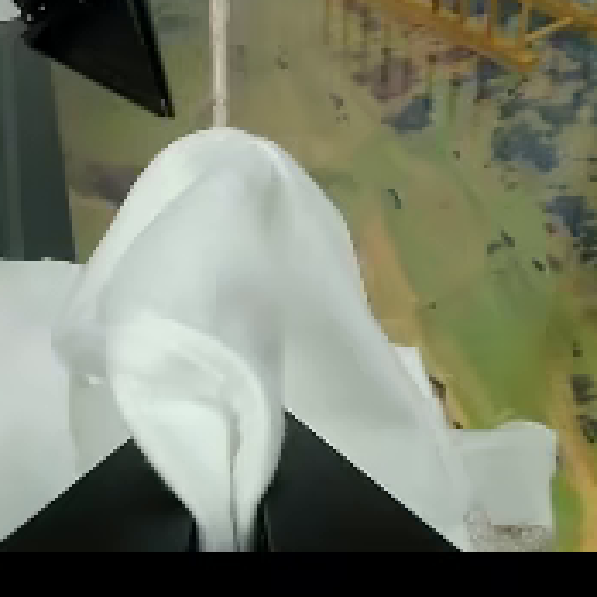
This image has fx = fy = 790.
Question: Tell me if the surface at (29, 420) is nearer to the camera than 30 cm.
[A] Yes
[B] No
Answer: B

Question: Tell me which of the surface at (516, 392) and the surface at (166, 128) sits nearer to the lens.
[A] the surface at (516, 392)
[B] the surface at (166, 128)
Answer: A

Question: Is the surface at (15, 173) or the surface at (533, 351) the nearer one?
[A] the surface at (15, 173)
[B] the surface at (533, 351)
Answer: B

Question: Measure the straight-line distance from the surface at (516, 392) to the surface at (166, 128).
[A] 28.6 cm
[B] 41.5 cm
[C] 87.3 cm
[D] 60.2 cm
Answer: B

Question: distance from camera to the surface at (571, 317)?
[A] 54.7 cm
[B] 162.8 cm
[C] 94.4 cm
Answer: A

